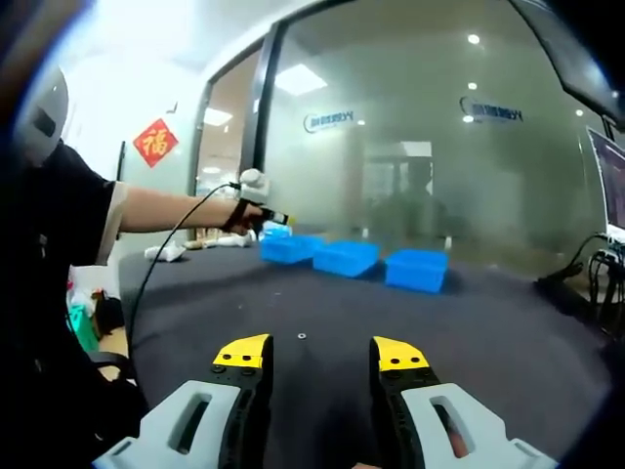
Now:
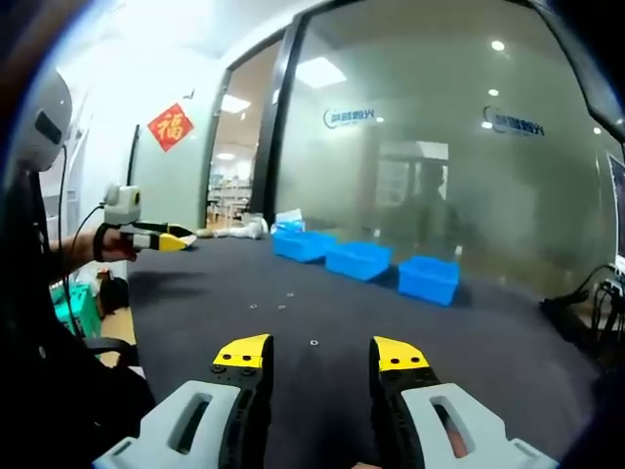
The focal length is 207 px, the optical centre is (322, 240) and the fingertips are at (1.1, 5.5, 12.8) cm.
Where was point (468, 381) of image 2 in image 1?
[465, 368]
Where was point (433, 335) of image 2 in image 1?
[424, 326]
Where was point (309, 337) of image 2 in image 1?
[297, 332]
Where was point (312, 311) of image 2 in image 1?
[301, 308]
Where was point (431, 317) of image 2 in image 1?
[421, 307]
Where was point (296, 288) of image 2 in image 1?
[285, 289]
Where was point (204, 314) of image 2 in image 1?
[196, 319]
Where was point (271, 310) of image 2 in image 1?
[262, 311]
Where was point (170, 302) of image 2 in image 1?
[163, 312]
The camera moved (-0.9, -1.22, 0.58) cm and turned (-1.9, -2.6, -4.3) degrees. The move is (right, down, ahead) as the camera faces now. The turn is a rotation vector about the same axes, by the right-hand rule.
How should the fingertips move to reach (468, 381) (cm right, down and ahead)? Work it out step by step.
Match in image 1: (465, 368)
Lens distortion: too large to triangulate
Depth by eye: about 13.8 cm
Right of the camera: about 15.4 cm
Down from the camera: about 14.8 cm
From the fingertips = (right, down, depth) - fingertips = (15.4, 14.8, 13.8) - (1.1, 5.5, 12.8) = (14.3, 9.3, 1.0) cm
Is that point where the fingertips would close? no
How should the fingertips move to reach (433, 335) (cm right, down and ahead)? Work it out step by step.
Match in image 1: (424, 326)
Lens distortion: too large to triangulate
Depth by eye: about 23.3 cm
Right of the camera: about 15.2 cm
Down from the camera: about 13.0 cm
From the fingertips = (right, down, depth) - fingertips = (15.2, 13.0, 23.3) - (1.1, 5.5, 12.8) = (14.1, 7.5, 10.5) cm
Is that point where the fingertips would close? no
